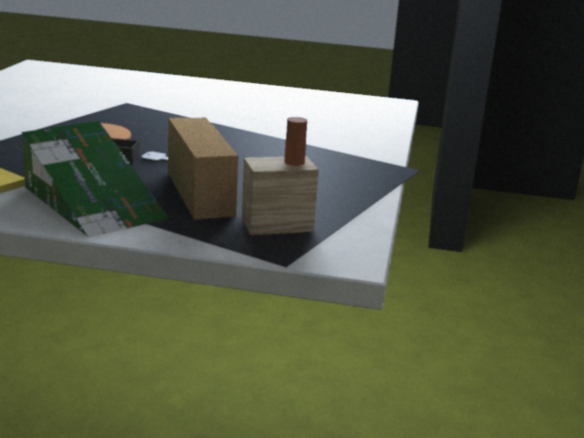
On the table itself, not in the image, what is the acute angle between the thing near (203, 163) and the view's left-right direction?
About 71 deg
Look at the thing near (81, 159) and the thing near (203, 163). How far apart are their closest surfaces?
About 25 mm
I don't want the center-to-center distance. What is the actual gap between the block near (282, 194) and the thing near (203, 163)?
About 7 mm
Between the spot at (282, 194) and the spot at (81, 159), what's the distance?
About 235 mm
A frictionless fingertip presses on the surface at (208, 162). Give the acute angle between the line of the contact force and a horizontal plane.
About 0 deg
